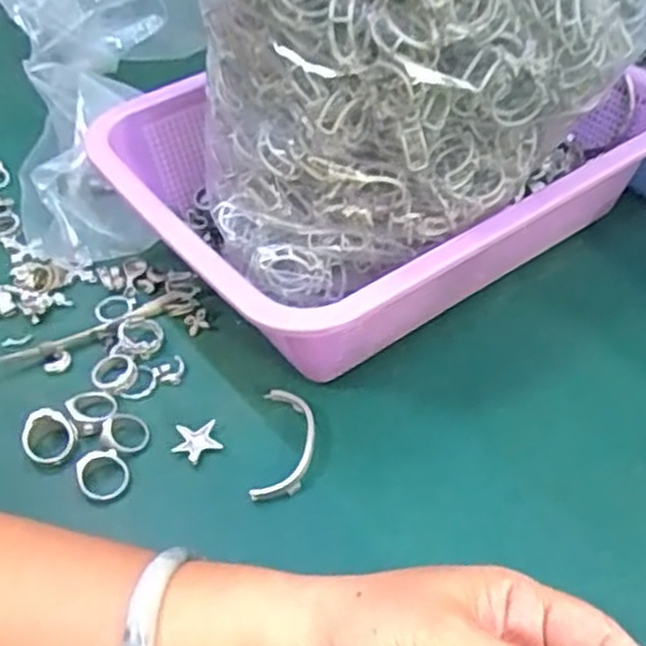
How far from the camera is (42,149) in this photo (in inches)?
19.81

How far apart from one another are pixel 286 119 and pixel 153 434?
16.9 cm

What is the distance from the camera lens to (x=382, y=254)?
1.245ft

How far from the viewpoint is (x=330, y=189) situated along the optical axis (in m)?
0.355

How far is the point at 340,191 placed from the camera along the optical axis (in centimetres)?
35.7

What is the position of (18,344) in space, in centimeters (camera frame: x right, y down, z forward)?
(-17.0, 1.3, 44.1)

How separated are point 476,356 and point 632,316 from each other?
9.9cm

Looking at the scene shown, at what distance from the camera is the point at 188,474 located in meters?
0.374

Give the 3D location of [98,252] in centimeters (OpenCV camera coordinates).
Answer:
(-13.8, -4.3, 48.6)

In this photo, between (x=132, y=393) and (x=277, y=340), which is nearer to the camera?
(x=277, y=340)

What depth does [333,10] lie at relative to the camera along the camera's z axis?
0.292 m

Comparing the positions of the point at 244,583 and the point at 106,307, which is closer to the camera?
the point at 244,583

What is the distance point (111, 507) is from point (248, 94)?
205 mm

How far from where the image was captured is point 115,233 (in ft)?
1.635

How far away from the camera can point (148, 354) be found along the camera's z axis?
0.428 meters

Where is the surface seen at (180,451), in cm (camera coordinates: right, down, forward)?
(-7.1, 6.5, 38.0)

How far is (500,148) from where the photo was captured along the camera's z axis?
0.374 metres

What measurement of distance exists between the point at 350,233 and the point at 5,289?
22.1 cm

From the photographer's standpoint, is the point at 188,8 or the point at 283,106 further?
the point at 188,8

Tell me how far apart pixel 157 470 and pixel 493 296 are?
0.718 ft

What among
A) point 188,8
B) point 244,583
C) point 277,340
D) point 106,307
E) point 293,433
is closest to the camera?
point 244,583

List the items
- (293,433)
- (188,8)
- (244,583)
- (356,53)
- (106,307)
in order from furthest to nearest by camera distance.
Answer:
(188,8) → (106,307) → (293,433) → (356,53) → (244,583)

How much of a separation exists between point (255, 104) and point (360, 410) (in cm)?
15.8
